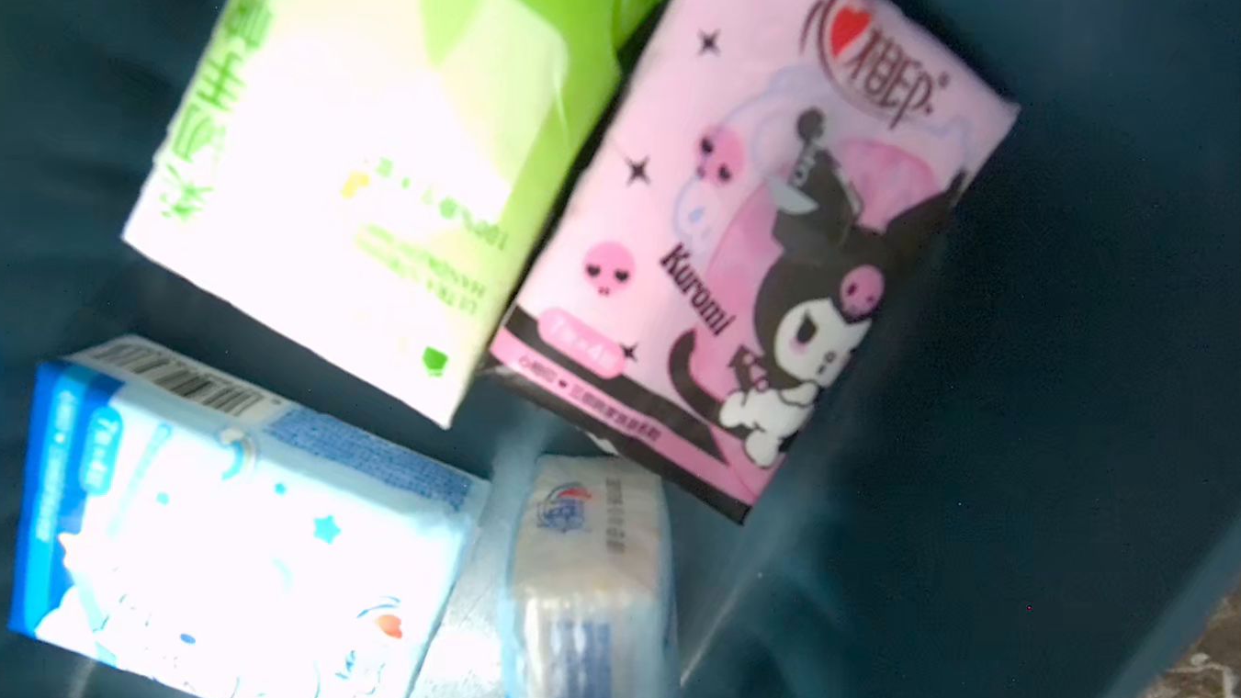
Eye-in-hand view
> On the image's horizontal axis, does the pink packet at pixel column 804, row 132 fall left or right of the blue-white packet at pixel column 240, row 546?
Right
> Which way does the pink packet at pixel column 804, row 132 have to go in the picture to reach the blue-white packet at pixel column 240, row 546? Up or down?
Down
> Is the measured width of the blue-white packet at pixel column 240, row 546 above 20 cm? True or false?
False
